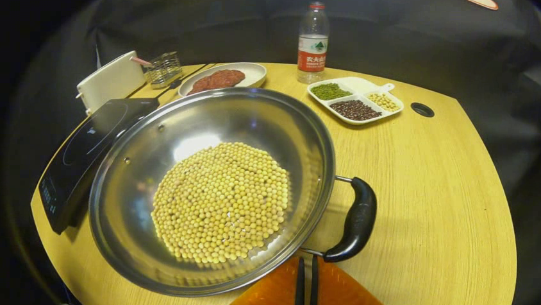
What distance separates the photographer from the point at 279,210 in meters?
0.189

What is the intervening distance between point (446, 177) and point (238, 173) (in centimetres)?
27.6

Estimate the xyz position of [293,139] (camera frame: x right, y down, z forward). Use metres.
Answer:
(0.024, -0.015, 0.214)

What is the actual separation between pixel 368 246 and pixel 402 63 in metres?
0.497

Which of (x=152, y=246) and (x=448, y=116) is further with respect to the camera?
(x=448, y=116)

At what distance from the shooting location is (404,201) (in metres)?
0.191

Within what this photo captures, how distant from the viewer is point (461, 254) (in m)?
0.121

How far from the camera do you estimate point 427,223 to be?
6.43 inches

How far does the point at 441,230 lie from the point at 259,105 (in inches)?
10.78

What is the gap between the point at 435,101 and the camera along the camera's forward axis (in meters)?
0.349

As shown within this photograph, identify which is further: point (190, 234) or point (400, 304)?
point (190, 234)

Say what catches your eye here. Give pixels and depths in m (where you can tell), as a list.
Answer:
- water bottle [313, 42]
- black induction cooktop [89, 144]
- wooden table [441, 196]: 0.184 m
- steel pot [281, 131]: 0.229 m

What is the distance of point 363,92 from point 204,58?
0.571 meters

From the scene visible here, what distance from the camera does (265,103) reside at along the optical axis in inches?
9.60

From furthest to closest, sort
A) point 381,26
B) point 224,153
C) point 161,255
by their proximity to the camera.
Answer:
point 381,26
point 224,153
point 161,255

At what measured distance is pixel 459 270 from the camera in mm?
109

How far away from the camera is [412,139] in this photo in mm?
268

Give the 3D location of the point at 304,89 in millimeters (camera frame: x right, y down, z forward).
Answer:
(69, -156, 422)
